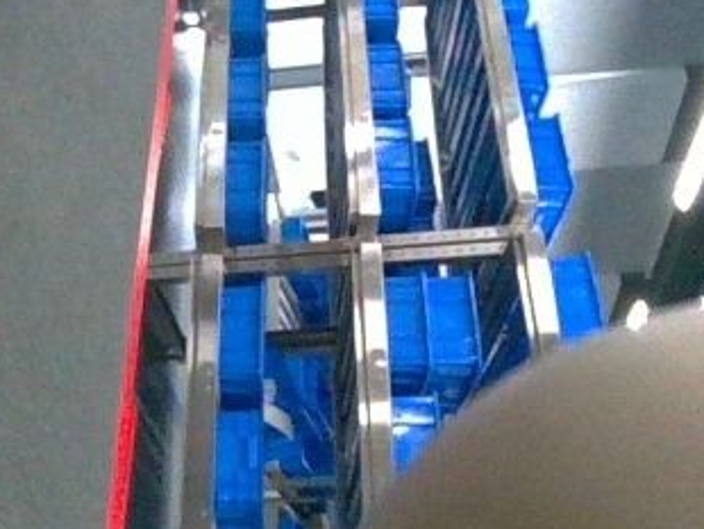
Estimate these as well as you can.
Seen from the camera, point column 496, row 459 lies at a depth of 7.5 centimetres.
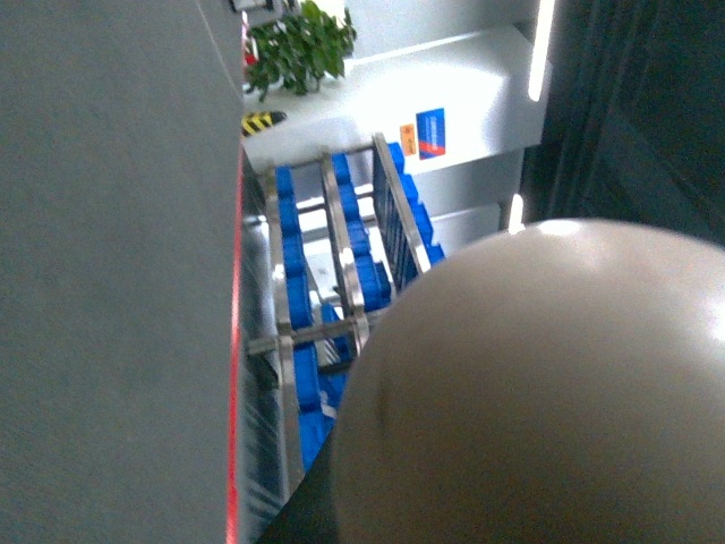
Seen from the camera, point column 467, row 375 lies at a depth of 8.0 centimetres.
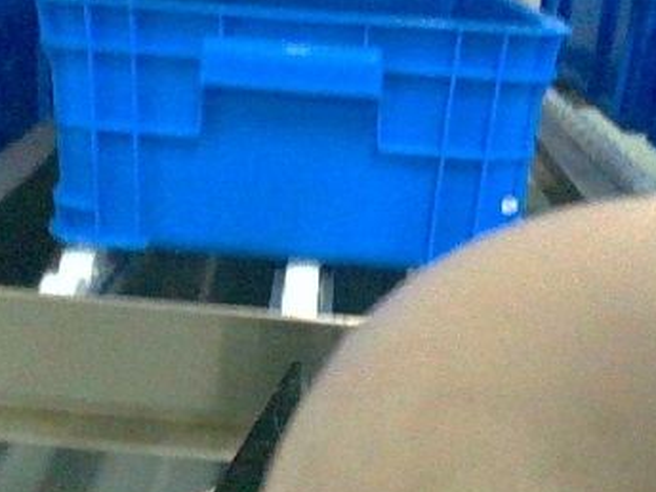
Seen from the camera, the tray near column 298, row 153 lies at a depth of 48.0 centimetres.
